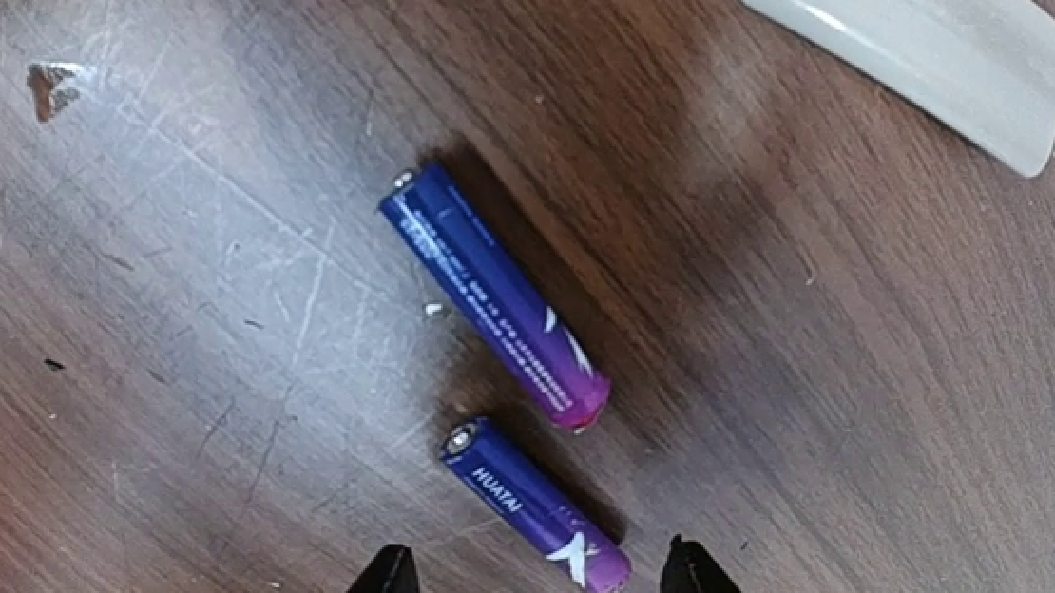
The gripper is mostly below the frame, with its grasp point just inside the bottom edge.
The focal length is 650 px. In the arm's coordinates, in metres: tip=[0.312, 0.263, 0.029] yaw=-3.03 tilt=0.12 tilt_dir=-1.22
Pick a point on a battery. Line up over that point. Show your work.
Battery: at (476, 451)
Where the gripper would land: (541, 541)
Gap right in the picture: about -0.010 m
Gap up in the picture: about 0.019 m
Picture right, in the arm's axes = (cos(yaw), sin(yaw)) = (cos(-3.03), sin(-3.03)) = (-0.994, -0.111)
Picture up, in the arm's axes = (-sin(yaw), cos(yaw)) = (0.111, -0.994)
Move = gap right * picture right + gap up * picture up = -0.010 * (-0.994, -0.111) + 0.019 * (0.111, -0.994) = (0.012, -0.018) m
Target = tip + move = (0.312, 0.263) + (0.012, -0.018) = (0.324, 0.245) m
Length of the move = sqrt(0.012^2 + (-0.018)^2) = 0.022 m
Lined up to begin with (within 0.02 m)? 0.022 >= 0.02, so no
